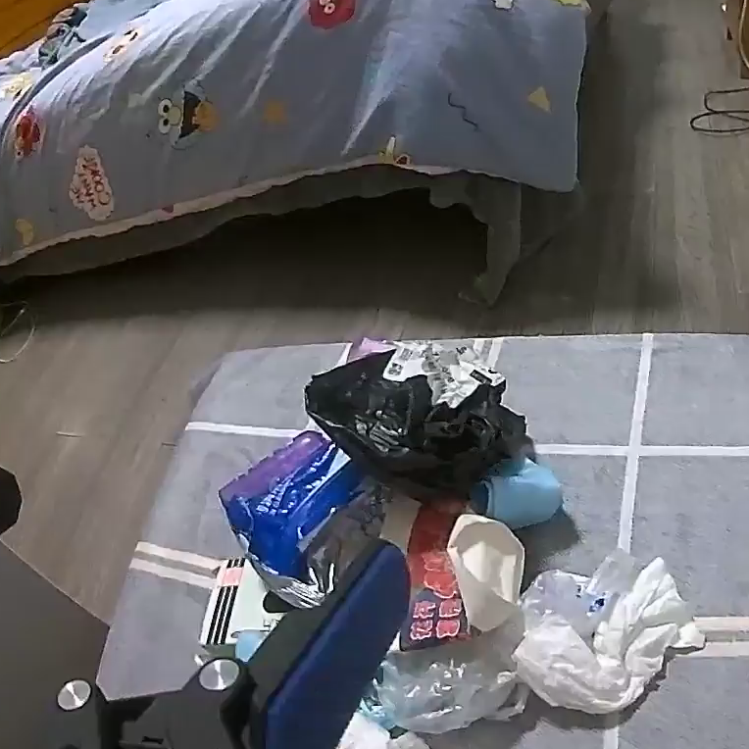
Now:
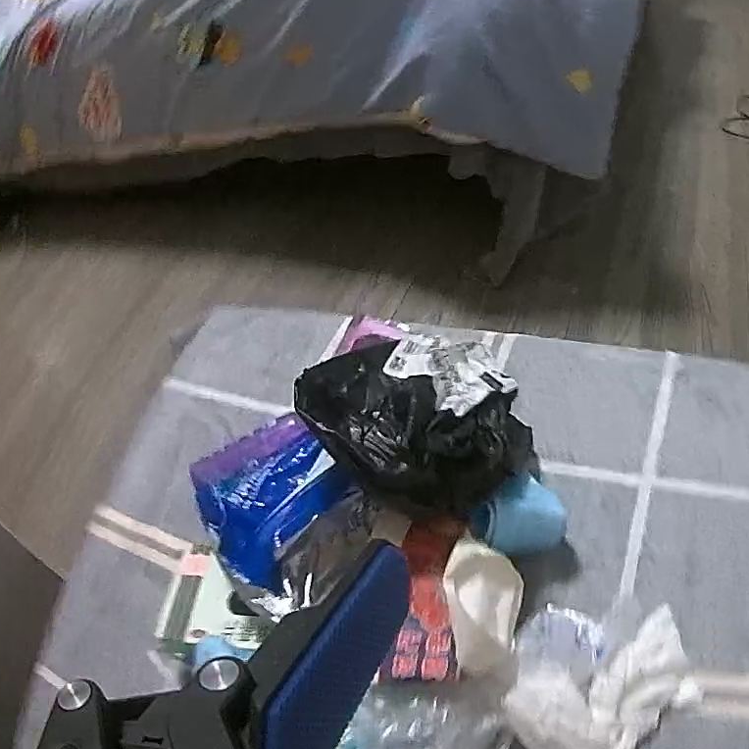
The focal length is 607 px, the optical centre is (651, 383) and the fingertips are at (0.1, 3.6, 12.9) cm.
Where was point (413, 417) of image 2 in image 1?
[411, 411]
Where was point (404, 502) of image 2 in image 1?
[410, 485]
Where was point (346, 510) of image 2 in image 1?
[360, 505]
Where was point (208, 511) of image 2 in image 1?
[238, 521]
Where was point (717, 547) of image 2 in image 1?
[705, 501]
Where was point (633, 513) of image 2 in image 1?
[624, 480]
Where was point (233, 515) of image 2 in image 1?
[261, 521]
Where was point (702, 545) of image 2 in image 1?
[691, 501]
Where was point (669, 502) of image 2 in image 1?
[656, 466]
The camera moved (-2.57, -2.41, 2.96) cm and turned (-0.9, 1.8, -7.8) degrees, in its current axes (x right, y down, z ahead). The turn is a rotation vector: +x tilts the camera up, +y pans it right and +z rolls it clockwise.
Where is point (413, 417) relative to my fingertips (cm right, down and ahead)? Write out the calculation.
Same point in image 1: (411, 411)
Lens distortion: small
Corrected for the turn = (411, 411) rotated by (0.9, -1.8, 7.8) degrees = (388, 367)
Shift in y = 367 - 417 = -50 px
Pixels from centre = 367 - 383 = -16 px
Depth = (focal length * move down - pixels from centre * move ahead) / shift = (607 * (-2.41) - (-16) * 2.96) / (-50) = (-1462.87 - (-47.36)) / (-50) = -1415.51 / (-50) = 28.3 cm
Right of the camera ~ -11.7 cm
Down from the camera ~ 1.7 cm
Offset = (right, down, depth) - fingertips = (-11.7, 1.7, 28.3) - (0.1, 3.6, 12.9) = (-11.8, -1.9, 15.4) cm
Would the fingertips close on that exact spot? no
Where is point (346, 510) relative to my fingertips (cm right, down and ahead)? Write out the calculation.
Same point in image 1: (360, 505)
Lens distortion: too large to triangulate
Depth by eye ~ 26.5 cm
Right of the camera ~ -14.9 cm
Down from the camera ~ 6.2 cm
Offset = (right, down, depth) - fingertips = (-14.9, 6.2, 26.5) - (0.1, 3.6, 12.9) = (-15.0, 2.6, 13.6) cm
Would the fingertips close on that exact spot? no
